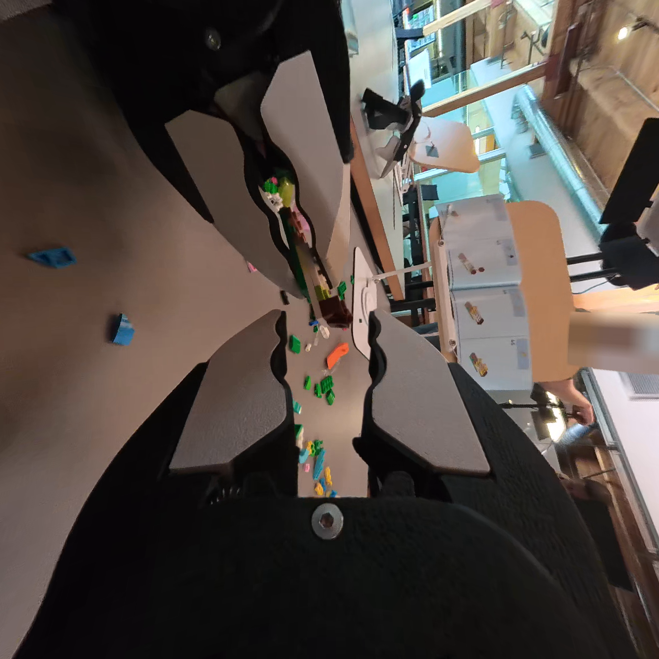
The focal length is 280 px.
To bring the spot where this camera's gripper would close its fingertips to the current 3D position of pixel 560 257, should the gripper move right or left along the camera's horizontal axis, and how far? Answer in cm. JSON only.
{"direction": "right", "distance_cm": 42.6}

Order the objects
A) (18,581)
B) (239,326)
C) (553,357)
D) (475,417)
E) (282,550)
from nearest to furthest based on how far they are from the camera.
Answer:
1. (282,550)
2. (475,417)
3. (18,581)
4. (239,326)
5. (553,357)

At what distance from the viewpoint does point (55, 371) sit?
122mm

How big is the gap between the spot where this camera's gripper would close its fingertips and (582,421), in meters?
1.894

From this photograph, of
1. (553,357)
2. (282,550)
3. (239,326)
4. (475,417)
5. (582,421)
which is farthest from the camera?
(582,421)

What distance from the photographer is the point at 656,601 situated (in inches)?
95.23

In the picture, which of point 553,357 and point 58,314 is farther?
point 553,357

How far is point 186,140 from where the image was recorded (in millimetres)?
115

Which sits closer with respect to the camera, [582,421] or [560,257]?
[560,257]

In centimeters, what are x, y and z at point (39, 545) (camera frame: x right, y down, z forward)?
(-11.7, 8.8, 11.2)

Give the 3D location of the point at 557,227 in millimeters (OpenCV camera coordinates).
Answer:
(429, -192, 519)

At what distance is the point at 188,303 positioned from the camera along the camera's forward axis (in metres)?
0.190

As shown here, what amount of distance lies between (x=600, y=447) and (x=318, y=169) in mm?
4496

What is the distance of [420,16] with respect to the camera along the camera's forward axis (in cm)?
465.5

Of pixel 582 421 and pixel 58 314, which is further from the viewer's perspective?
pixel 582 421

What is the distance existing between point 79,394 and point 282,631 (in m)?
0.143

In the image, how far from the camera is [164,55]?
10.3 cm

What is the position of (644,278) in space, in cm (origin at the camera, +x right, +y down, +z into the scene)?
(70.4, -11.5, 61.8)

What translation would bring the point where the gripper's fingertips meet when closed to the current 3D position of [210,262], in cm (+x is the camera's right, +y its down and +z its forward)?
(-9.1, -4.1, 6.8)

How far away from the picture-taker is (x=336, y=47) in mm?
104

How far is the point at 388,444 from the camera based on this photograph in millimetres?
67

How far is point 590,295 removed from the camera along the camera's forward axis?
8.245 feet

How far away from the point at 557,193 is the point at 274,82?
18.071ft

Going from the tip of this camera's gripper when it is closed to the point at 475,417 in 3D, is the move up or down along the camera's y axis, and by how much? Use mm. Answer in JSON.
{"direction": "down", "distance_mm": 33}

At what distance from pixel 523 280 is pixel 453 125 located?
0.860 meters

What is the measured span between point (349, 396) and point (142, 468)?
1.349ft

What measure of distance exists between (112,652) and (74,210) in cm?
17.0
